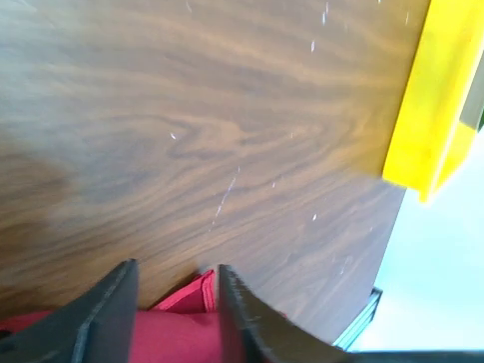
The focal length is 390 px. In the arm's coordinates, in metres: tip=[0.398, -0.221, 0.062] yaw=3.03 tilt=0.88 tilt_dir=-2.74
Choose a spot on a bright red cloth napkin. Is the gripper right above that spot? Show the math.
Bright red cloth napkin: pixel (175, 351)
Going straight down, the gripper lands at: (100, 225)
Gap right in the image ≈ 0.018 m
Gap up in the image ≈ -0.071 m
Image right, in the arm's axes = (cos(yaw), sin(yaw)) = (cos(3.03), sin(3.03)) = (-0.994, 0.111)
Image up, in the arm's axes = (-sin(yaw), cos(yaw)) = (-0.111, -0.994)
Move = gap right × image right + gap up × image up = 0.018 × (-0.994, 0.111) + (-0.071) × (-0.111, -0.994) = (-0.010, 0.073) m
Goal = tip + move = (0.398, -0.221) + (-0.010, 0.073) = (0.388, -0.148) m
Distance to move = √((-0.010)² + 0.073²) = 0.074 m
Lined up (within 0.02 m)? 0.074 ≥ 0.02, so no
